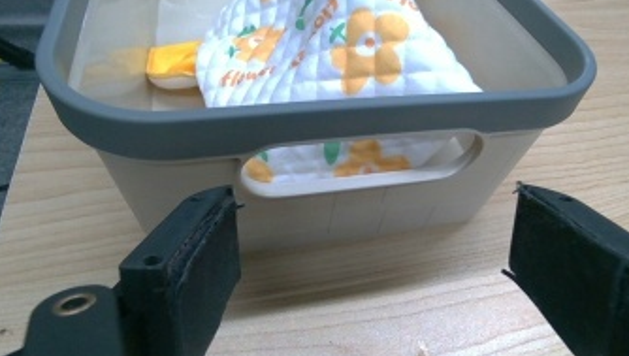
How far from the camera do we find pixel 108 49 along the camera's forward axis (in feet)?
0.56

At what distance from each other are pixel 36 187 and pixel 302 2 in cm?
15.3

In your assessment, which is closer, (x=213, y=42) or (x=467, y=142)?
(x=467, y=142)

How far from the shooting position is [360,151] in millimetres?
155

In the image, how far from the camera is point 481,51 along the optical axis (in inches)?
8.51

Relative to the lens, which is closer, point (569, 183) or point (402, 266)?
point (402, 266)

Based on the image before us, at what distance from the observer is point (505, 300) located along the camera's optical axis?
0.590 feet

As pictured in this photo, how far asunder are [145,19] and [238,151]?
188 mm

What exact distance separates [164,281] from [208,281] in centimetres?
1.6

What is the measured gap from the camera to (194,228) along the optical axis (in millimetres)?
79

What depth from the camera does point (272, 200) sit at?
0.494 feet

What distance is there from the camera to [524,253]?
9.2 centimetres

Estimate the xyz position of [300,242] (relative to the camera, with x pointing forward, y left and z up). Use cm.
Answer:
(18.4, 0.6, -2.9)

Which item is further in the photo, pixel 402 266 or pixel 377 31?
pixel 402 266

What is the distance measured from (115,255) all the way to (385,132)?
130mm

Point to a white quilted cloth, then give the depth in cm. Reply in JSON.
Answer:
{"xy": [339, 48], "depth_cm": 15.0}

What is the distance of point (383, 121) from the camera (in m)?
0.12

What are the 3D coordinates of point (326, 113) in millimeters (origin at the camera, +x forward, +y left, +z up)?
(118, -4, 18)
